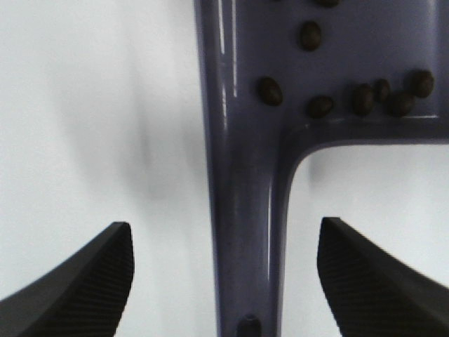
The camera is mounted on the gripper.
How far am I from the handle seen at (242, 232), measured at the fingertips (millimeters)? Around 30 millimeters
